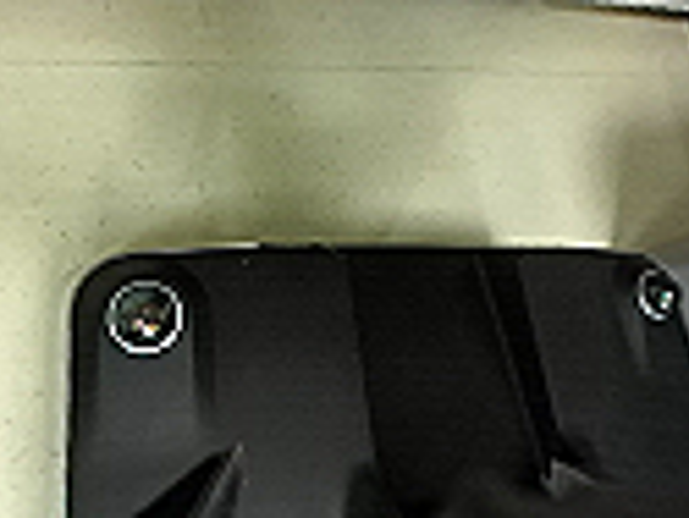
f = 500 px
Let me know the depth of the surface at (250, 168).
74.4 cm
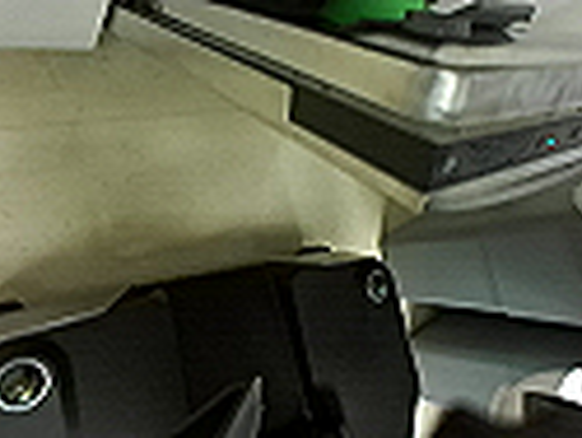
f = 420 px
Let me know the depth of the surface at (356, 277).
75.7 cm
